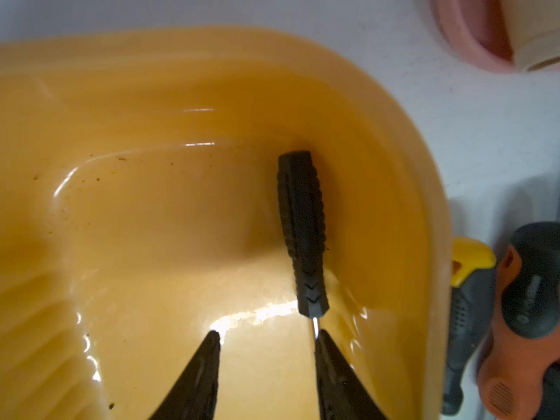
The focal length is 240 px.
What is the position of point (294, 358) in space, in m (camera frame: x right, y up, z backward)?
(0.007, -0.077, -0.132)

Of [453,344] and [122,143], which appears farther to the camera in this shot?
[453,344]

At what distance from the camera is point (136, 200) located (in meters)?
0.104

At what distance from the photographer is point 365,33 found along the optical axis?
0.103m

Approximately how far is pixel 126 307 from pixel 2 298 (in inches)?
1.76

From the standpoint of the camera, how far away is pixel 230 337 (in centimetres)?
12.6

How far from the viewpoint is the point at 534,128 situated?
116mm

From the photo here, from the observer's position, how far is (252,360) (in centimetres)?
13.0

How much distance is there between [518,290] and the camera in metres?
0.116

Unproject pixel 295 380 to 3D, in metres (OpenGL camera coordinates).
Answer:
(0.009, -0.090, -0.135)

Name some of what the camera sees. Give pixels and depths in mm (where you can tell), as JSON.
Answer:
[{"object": "box", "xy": [433, 203]}, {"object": "black screwdriver", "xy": [301, 233], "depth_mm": 95}]

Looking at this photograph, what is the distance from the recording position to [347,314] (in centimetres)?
12.4

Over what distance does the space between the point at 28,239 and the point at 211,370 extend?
9.0 cm

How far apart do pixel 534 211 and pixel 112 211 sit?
0.665 ft

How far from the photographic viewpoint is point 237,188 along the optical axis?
10.9cm

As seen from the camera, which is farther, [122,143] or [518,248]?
[518,248]

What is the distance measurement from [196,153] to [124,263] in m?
0.061
